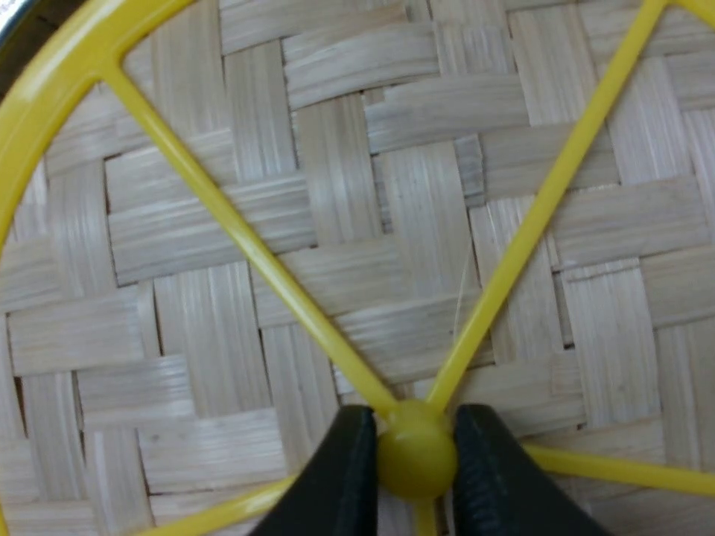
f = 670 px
Where along the depth axis is the surface at (369, 273), counting from the camera? 121 millimetres
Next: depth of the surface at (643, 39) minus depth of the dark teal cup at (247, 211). No dark teal cup in view, so I can't say.
Work out how far the surface at (85, 310) is from the camera's viewpoint. 134 millimetres
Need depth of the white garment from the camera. This image doesn't seem to have a white garment in it.
I need to know: is the surface at (188, 126) nearer the camera than the knob is? Yes or no? No
